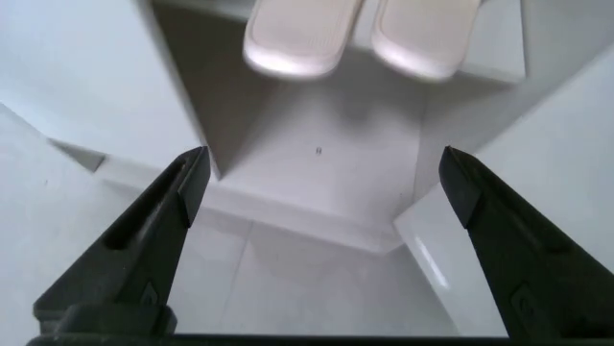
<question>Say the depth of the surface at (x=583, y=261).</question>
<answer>Somewhere near 0.071 m.</answer>
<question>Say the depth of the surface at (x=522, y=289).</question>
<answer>Somewhere near 0.078 m.</answer>
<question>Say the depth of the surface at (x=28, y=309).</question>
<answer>Somewhere near 0.381 m.</answer>
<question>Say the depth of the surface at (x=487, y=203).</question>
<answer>Somewhere near 0.093 m.</answer>
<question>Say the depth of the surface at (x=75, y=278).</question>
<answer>Somewhere near 0.065 m.</answer>
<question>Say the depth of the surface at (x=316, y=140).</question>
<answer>Somewhere near 0.349 m.</answer>
